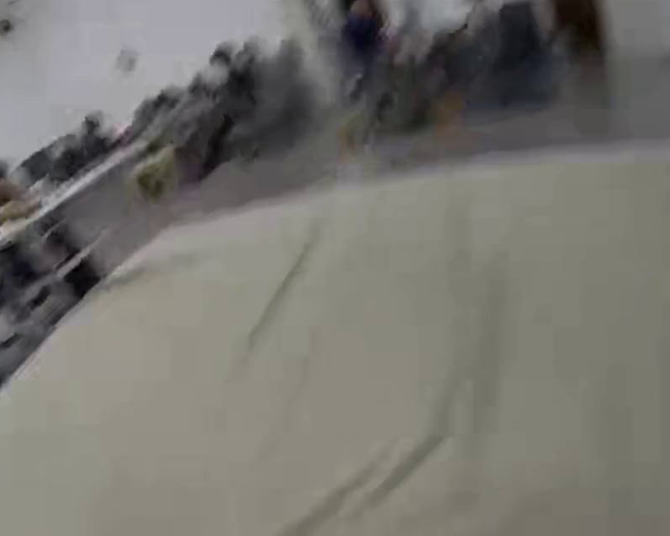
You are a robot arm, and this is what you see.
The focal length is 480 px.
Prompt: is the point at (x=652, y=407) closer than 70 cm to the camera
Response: Yes

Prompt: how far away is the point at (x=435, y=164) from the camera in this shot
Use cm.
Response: 337.5

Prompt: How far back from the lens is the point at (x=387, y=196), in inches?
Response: 50.4

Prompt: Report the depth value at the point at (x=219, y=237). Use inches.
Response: 53.4

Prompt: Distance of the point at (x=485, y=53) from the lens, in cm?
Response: 427.9

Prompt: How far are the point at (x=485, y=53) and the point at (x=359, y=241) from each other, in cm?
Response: 406.1

